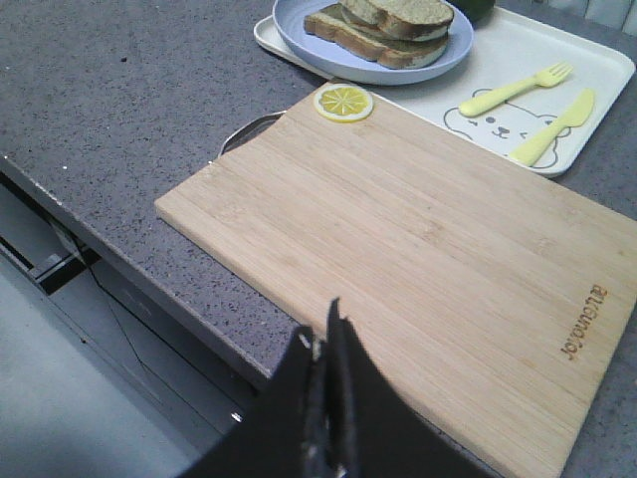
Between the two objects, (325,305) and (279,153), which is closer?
(325,305)

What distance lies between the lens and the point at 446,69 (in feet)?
1.680

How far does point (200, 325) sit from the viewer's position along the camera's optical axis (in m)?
0.345

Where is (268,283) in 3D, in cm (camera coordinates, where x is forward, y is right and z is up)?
(34.6, -3.3, -3.9)

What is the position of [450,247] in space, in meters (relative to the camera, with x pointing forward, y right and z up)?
(0.371, 0.102, -0.015)

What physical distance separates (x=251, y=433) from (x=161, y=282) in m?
0.308

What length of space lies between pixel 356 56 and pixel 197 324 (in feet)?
1.128

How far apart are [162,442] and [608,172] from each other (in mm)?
986

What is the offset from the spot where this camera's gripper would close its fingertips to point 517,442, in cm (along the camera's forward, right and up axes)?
(16.5, 11.2, -9.1)

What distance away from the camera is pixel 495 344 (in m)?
0.321

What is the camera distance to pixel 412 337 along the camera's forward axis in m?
0.321

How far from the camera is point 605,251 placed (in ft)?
1.233

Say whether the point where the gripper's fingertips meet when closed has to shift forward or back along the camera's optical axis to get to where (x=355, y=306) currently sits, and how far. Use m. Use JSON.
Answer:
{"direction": "forward", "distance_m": 0.218}

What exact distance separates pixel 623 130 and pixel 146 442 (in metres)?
1.033

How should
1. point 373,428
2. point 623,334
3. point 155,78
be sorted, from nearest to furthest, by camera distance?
point 373,428
point 623,334
point 155,78

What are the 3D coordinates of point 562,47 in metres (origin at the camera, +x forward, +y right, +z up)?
(0.594, 0.297, 0.216)

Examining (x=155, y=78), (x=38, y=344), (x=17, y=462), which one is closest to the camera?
(x=155, y=78)

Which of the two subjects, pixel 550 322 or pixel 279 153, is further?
pixel 279 153

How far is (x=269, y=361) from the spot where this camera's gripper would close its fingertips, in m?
0.215

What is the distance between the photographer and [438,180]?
41.8 cm

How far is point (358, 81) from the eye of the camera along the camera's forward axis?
1.636 ft

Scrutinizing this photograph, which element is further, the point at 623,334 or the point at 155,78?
the point at 155,78

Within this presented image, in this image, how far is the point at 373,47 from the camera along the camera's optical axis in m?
0.518

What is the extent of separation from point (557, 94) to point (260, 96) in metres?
0.319

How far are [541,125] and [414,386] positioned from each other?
32.4cm

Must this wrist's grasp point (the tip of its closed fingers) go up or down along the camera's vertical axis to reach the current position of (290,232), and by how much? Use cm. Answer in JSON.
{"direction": "up", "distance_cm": 2.8}

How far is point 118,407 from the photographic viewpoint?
3.603ft
